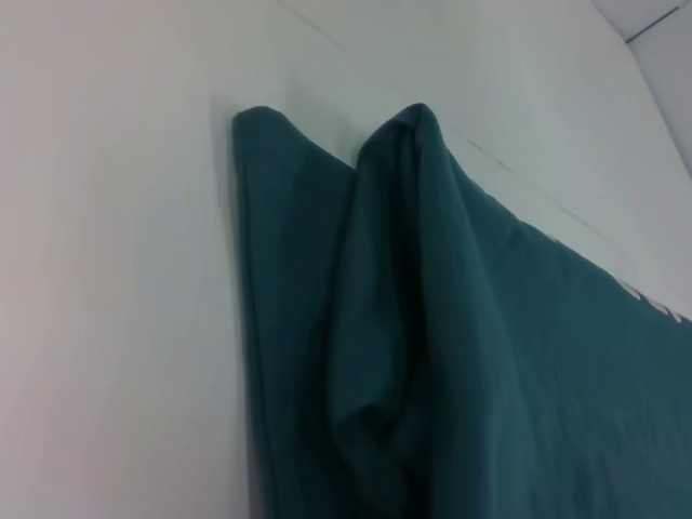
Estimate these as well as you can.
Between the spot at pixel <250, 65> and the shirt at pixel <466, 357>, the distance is 16 cm.
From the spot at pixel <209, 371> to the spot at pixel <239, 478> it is 3 cm.
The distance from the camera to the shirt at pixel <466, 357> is 22 cm.
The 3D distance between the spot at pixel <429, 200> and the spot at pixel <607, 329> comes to 23 cm.
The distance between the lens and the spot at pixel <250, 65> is 29 cm.
